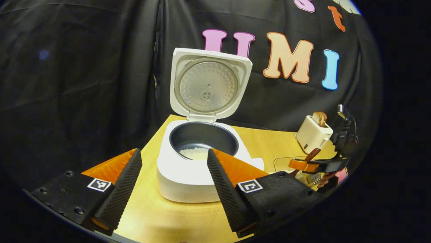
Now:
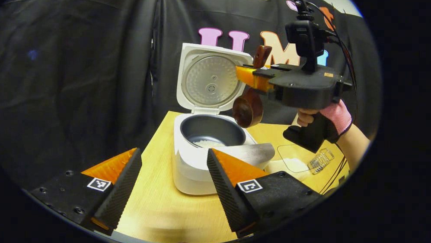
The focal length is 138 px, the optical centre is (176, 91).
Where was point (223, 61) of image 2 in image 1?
[218, 67]
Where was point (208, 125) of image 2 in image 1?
[201, 133]
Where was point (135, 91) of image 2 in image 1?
[137, 94]
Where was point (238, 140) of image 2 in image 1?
[231, 149]
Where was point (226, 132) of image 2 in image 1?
[220, 140]
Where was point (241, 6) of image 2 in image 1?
[246, 6]
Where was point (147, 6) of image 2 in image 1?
[149, 9]
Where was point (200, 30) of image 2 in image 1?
[204, 32]
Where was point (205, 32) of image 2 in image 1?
[209, 34]
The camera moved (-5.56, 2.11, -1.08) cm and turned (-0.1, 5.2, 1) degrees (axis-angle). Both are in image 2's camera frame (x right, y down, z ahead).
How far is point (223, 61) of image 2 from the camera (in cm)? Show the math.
Match in image 1: (218, 67)
Lens distortion: too large to triangulate
Depth by eye ≈ 37.4 cm
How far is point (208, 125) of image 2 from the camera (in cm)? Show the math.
Match in image 1: (201, 133)
Lens distortion: too large to triangulate
Depth by eye ≈ 43.8 cm
